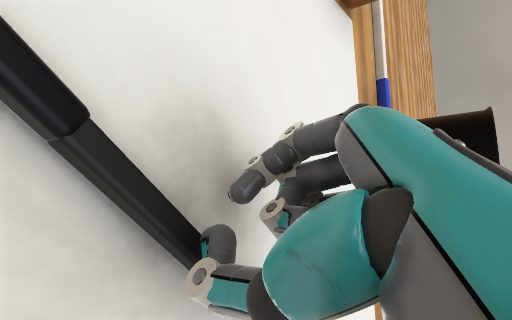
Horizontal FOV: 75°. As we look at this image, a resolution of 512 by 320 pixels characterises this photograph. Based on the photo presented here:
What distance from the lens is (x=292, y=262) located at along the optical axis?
0.204ft

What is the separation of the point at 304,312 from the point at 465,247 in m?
0.031

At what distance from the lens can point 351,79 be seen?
11.27 inches

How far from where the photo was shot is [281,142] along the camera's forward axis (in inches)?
4.51

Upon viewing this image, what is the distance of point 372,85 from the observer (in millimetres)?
358

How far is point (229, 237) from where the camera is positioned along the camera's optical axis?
0.097 m

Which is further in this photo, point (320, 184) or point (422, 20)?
point (422, 20)

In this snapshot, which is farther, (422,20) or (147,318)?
(422,20)

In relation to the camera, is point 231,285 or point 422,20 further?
point 422,20

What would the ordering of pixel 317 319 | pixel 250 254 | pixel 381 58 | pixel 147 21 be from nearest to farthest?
pixel 317 319
pixel 147 21
pixel 250 254
pixel 381 58

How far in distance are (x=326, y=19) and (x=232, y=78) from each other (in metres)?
0.139

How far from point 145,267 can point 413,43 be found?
716mm

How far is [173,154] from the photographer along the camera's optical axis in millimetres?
111

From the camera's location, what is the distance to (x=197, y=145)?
12.1 centimetres

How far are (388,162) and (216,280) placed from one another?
0.050m

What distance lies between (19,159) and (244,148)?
86mm

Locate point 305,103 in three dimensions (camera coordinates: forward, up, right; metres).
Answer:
(0.203, 0.034, 0.030)

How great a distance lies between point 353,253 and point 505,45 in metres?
1.826

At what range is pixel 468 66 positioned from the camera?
1.520 m

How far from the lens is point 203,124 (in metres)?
0.125

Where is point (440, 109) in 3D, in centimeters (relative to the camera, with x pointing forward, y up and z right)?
(157.8, 23.9, 87.2)

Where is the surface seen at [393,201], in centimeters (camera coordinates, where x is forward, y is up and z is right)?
(5.6, -0.7, 2.3)

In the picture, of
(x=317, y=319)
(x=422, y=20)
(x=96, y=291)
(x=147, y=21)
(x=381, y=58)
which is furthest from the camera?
(x=422, y=20)
